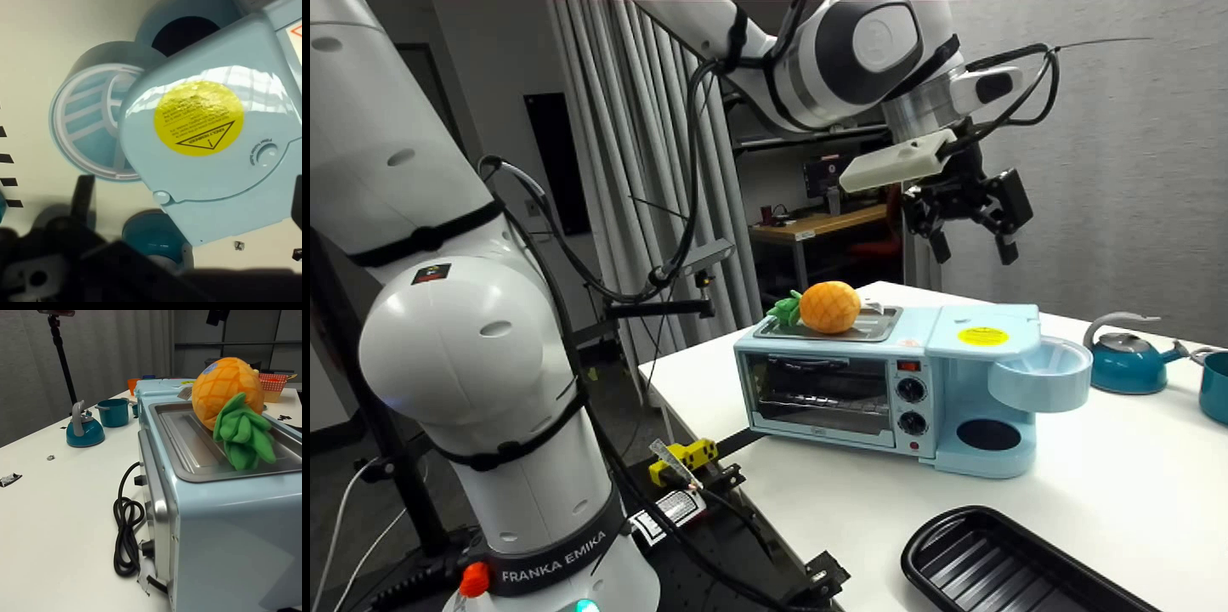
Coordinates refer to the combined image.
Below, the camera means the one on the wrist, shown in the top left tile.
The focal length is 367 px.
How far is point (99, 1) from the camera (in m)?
0.429
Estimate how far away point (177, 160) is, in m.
0.292
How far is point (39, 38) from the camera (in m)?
0.462
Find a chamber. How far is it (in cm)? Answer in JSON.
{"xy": [89, 124], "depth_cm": 33.2}
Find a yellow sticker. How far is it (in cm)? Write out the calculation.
Pixel: (199, 118)
Opposite edges: (153, 118), (243, 118)
Span in pixels = 243 - 153 = 90 px
Actual span ≈ 6.4 cm
Distance = focal length × actual span / span in pixels = 367 × 6.4 / 90 = 26.1 cm
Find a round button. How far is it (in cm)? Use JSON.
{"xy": [267, 155], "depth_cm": 27.7}
